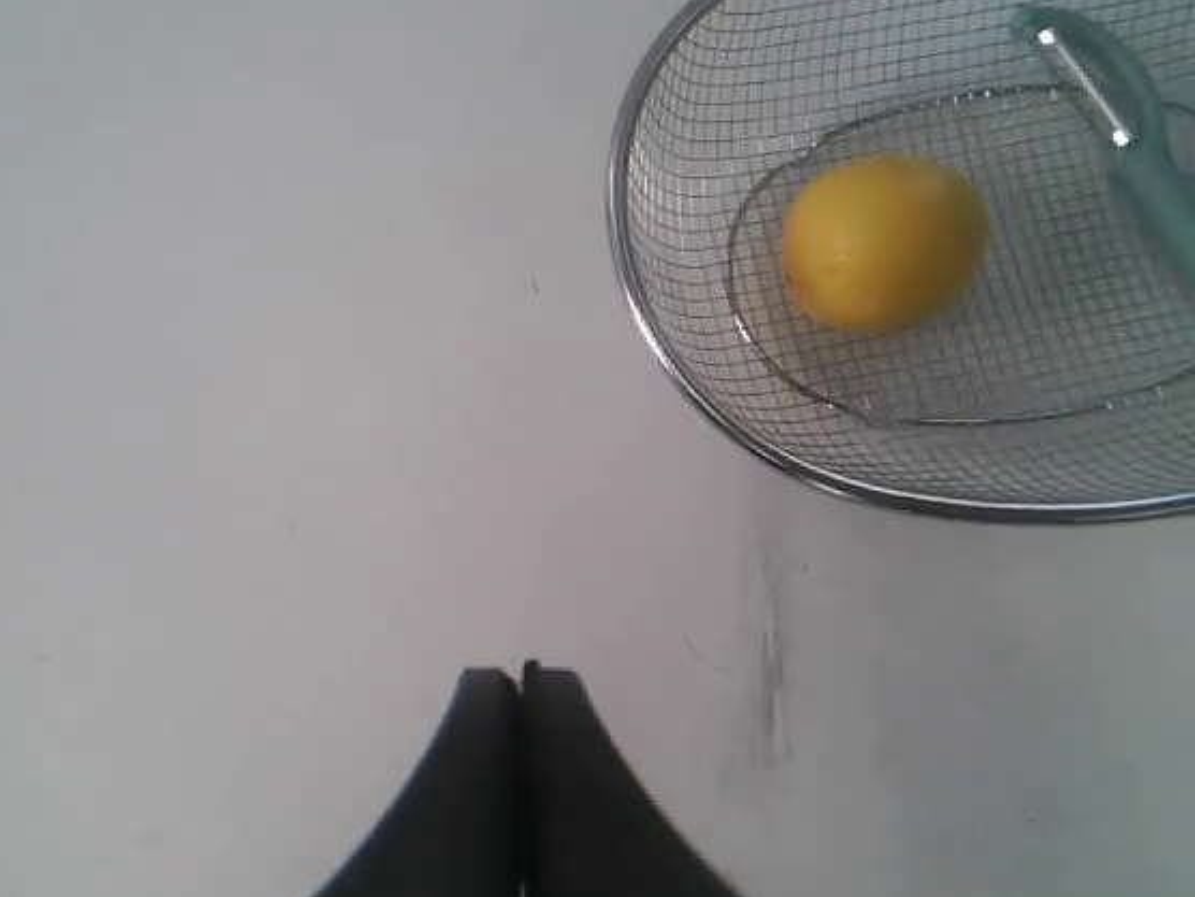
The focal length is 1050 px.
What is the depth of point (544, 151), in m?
0.40
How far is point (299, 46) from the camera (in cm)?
40.8
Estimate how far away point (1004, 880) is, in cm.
34.1
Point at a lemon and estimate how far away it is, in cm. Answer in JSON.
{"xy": [886, 233], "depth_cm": 32.6}
